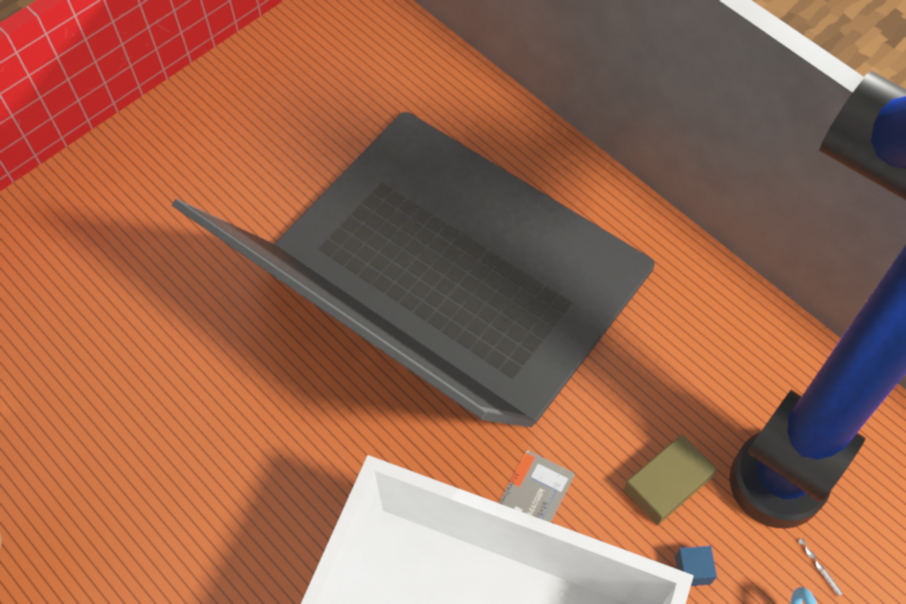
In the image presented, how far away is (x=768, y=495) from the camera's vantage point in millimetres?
1042

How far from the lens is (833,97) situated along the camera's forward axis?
94.2 cm

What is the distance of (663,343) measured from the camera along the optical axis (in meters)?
1.160

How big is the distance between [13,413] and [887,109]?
878 millimetres

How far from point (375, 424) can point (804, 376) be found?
0.451 m

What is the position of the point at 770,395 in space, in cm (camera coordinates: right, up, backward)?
(32.9, -9.7, -112.9)

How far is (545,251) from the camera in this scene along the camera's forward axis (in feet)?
3.940

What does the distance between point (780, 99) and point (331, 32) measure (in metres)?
0.608

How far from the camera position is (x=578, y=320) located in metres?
1.160

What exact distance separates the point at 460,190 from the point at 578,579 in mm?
459

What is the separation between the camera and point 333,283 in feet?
3.884

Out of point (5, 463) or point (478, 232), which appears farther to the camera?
point (478, 232)

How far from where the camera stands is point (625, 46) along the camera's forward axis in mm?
1120

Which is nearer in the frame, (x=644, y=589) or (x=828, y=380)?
(x=828, y=380)

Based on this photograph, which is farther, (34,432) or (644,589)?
(34,432)

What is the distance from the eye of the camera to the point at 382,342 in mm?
930

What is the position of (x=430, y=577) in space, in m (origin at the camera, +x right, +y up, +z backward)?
(-0.021, -0.263, -1.040)
